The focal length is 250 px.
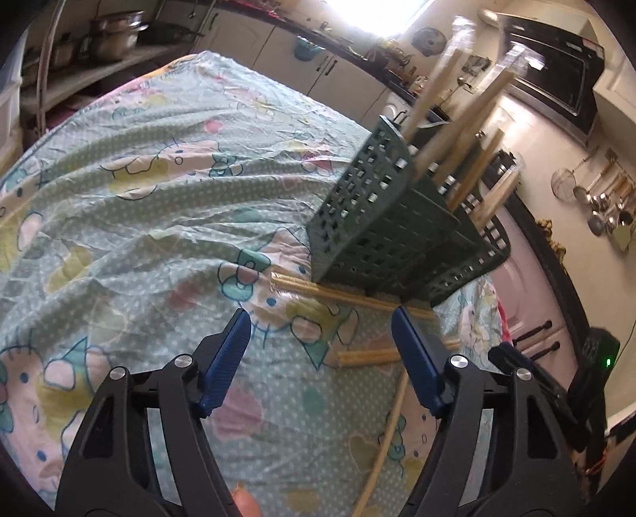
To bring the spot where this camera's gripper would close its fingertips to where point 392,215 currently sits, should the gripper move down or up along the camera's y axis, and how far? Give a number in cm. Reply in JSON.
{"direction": "up", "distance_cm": 5.7}

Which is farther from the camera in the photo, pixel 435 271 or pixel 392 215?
pixel 435 271

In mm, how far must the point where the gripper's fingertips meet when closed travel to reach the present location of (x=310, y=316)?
40

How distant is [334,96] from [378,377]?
163.0 centimetres

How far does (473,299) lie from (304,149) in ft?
1.110

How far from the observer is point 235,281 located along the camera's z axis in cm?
15.4

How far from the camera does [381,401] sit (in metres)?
0.156

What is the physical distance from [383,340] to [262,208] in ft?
0.501

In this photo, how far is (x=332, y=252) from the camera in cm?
17.7

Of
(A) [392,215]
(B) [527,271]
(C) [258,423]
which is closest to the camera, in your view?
(C) [258,423]

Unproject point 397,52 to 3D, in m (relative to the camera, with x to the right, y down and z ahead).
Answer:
(0.642, -1.618, 1.398)

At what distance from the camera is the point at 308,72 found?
1.214 metres

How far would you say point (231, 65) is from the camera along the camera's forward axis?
14.98 inches

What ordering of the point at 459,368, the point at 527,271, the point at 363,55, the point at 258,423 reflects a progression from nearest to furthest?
the point at 459,368, the point at 258,423, the point at 527,271, the point at 363,55

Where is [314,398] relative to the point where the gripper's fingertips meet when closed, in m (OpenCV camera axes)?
(-0.002, 0.056, 0.004)

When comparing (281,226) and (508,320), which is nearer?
(281,226)

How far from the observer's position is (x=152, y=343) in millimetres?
103

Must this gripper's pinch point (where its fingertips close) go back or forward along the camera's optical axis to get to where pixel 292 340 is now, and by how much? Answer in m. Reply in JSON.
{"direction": "forward", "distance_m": 0.021}

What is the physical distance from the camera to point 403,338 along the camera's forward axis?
0.098 m

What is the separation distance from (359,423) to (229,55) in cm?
170.9

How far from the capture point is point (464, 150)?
0.491 feet

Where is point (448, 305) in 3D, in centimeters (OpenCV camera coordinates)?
(17.4, 6.9, 28.8)

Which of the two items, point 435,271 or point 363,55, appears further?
point 363,55

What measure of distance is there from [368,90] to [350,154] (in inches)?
52.09

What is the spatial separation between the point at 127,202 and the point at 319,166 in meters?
0.227

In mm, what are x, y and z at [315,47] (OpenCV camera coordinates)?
(-9, -1158, 1023)

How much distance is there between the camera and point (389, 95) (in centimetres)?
125.7
